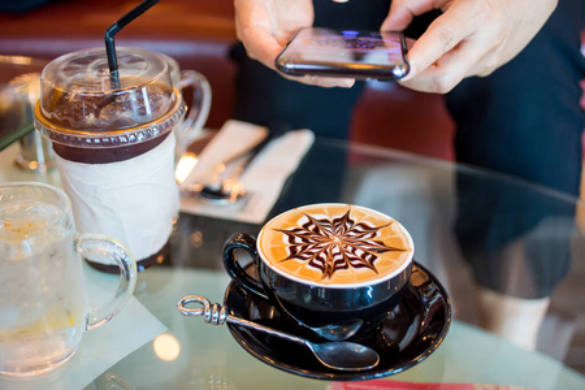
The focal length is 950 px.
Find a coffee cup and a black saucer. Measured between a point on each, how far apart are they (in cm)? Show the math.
Coffee cup: at (120, 143), depth ≈ 63.2 cm
Black saucer: at (388, 338), depth ≈ 62.3 cm
Gap across the image ≈ 21.9 cm
Depth gap = 63.2 − 62.3 = 0.9 cm
Straight-line distance = √(gap across the image² + depth gap²) = √(21.9² + 0.9²) = 21.9 cm
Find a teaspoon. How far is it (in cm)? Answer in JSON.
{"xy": [320, 350], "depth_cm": 60.1}
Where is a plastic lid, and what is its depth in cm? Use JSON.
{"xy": [107, 100], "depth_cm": 63.5}
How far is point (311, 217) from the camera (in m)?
0.642
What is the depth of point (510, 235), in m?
0.812
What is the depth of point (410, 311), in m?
0.641
